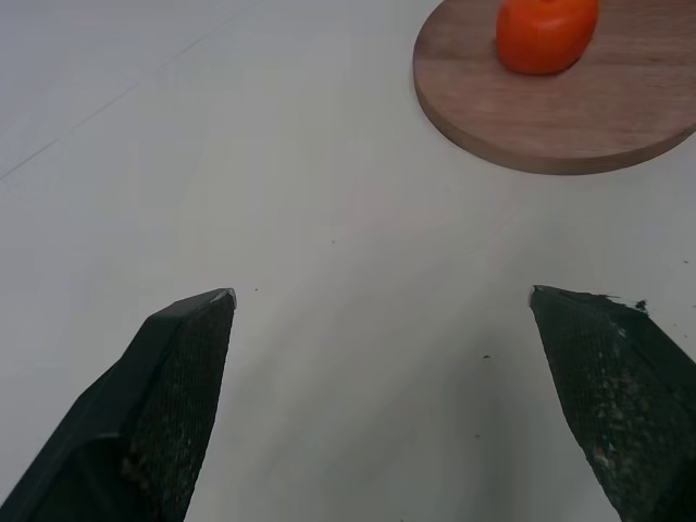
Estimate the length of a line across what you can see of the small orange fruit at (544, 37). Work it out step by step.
True size ~ 3.9 cm
Endpoints: (497, 37), (591, 37)
Apparent size = 591 - 497 = 94 px
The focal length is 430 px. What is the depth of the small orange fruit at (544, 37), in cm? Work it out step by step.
Depth = focal length * true size / apparent size = 430 * 3.9 / 94 = 17.8 cm
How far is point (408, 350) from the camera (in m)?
0.158
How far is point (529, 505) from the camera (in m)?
0.119
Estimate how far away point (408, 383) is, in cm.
15.2
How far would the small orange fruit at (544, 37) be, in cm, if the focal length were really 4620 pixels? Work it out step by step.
Depth = focal length * true size / apparent size = 4620 * 3.9 / 94 = 191.7 cm
